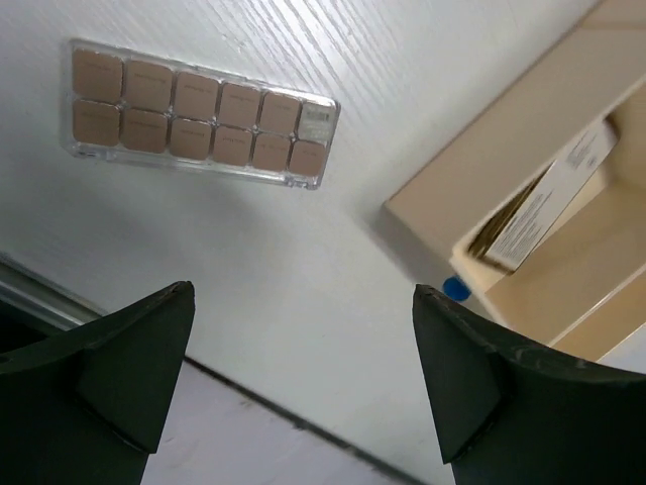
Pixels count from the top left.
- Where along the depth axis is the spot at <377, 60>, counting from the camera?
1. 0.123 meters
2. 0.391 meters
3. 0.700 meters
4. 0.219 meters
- 4
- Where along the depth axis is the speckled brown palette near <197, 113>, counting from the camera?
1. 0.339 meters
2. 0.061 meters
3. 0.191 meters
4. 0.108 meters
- 3
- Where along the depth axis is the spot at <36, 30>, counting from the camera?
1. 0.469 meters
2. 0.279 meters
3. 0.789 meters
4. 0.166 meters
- 4
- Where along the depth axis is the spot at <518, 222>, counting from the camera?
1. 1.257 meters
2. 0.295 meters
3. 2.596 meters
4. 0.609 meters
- 2
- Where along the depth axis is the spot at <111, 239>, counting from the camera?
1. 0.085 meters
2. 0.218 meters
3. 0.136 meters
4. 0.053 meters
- 2
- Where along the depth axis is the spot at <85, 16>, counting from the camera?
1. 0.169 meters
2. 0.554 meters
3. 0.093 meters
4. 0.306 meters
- 1
